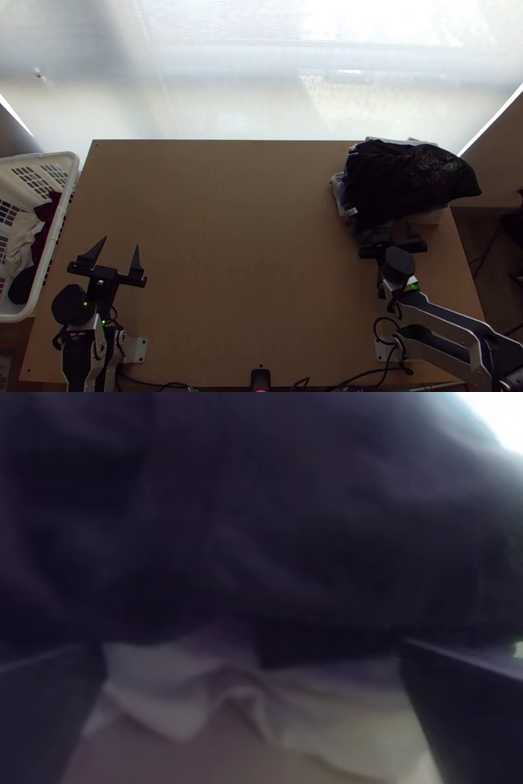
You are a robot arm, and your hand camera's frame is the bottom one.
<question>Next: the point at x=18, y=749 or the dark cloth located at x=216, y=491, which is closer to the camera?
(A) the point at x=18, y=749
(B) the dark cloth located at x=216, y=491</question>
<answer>(A)</answer>
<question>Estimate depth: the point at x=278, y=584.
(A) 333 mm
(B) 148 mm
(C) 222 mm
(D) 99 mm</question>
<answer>(B)</answer>
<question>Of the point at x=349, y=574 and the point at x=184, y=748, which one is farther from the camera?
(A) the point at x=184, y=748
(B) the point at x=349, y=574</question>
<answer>(A)</answer>
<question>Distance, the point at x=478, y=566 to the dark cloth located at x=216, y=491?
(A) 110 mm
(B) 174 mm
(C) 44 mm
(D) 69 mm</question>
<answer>(A)</answer>
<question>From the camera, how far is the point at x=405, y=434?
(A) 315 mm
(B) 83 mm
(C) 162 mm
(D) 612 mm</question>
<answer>(C)</answer>
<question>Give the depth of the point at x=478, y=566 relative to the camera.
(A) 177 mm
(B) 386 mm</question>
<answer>(A)</answer>
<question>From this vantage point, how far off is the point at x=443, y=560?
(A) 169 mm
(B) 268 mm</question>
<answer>(A)</answer>
